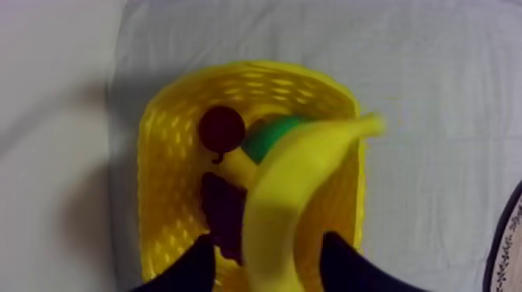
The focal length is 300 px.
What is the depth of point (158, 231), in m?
0.268
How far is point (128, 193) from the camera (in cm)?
37.5
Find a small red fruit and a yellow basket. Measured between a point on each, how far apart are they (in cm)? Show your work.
Small red fruit: at (221, 128), depth ≈ 30.6 cm
Yellow basket: at (155, 155), depth ≈ 26.9 cm
Offset in the image plane ≈ 6.4 cm
Depth offset = 30.6 - 26.9 = 3.7 cm
Total distance = √(offset in the image plane² + depth offset²) = √(6.4² + 3.7²) = 7.4 cm
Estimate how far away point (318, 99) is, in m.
0.268
